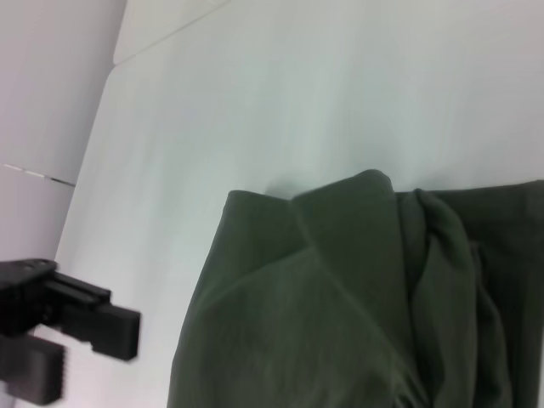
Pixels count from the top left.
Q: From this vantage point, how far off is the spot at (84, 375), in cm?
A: Depth: 61.6 cm.
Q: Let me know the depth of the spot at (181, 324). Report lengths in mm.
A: It's 475 mm away.
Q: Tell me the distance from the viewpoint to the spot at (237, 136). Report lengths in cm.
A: It's roughly 49.0 cm from the lens.
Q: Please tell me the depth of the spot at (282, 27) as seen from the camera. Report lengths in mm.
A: The depth is 480 mm.
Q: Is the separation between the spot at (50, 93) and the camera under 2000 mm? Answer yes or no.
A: yes
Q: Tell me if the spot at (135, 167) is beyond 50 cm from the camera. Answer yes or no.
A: yes
